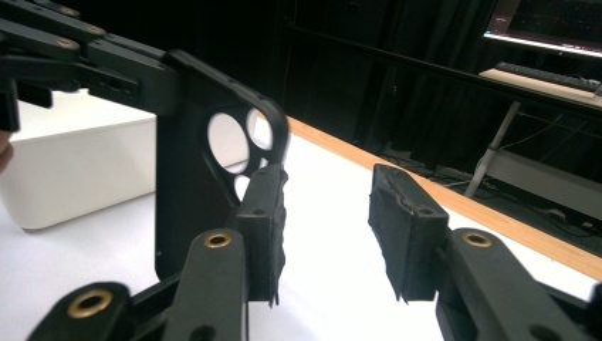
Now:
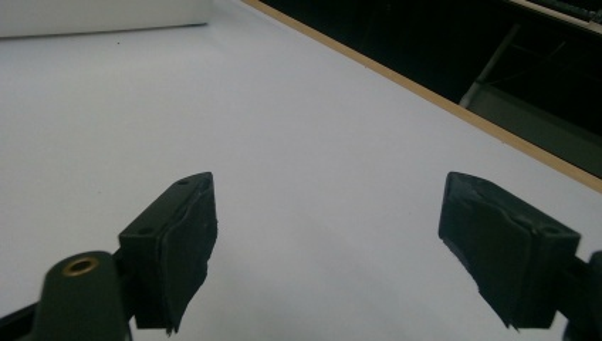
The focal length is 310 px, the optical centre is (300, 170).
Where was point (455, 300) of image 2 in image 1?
out of view
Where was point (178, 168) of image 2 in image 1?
out of view
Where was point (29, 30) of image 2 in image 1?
[105, 205]
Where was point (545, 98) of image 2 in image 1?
[563, 158]
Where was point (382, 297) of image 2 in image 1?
out of view
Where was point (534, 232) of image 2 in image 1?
on the gripper
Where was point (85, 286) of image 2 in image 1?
on the gripper
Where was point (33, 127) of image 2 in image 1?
hidden
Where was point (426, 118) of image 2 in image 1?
hidden
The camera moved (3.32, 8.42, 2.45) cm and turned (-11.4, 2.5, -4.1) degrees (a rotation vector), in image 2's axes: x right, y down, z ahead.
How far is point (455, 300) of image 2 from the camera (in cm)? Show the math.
Same point in image 1: out of view, so can't triangulate
Depth ≈ 18.4 cm
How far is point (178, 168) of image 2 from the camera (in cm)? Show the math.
Same point in image 1: out of view, so can't triangulate
Depth ≈ 20.7 cm
